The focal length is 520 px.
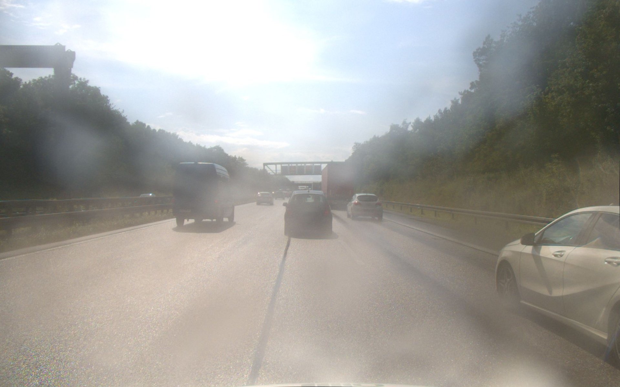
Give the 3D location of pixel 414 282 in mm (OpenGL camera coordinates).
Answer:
(1733, -1524, -9059)

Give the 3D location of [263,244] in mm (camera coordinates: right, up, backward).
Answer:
(-1514, -1518, -15345)

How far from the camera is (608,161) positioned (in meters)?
26.6

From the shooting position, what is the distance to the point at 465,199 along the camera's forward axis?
38.6m

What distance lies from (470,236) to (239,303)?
43.3 ft

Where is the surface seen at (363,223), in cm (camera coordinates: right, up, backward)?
(242, -158, -2589)

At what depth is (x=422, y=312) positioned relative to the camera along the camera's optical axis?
677cm

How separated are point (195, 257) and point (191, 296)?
180 inches

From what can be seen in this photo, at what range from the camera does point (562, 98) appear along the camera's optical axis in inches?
1077

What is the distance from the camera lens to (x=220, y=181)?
22.4m

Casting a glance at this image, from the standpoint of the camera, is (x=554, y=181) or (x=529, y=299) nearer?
(x=529, y=299)

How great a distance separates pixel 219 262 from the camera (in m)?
11.3

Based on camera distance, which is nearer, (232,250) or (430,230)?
(232,250)

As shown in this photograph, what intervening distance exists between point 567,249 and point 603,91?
72.8ft

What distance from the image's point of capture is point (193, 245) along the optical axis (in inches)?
581

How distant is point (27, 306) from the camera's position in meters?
6.88

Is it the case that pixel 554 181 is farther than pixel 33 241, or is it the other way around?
pixel 554 181

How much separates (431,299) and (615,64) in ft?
71.6

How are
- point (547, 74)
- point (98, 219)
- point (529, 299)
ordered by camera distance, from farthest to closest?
point (547, 74), point (98, 219), point (529, 299)

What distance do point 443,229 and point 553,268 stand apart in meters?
16.9

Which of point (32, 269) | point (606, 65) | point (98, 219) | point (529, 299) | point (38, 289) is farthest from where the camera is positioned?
point (606, 65)

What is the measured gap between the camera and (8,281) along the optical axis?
8.77 metres

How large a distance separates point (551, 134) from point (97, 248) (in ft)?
90.1
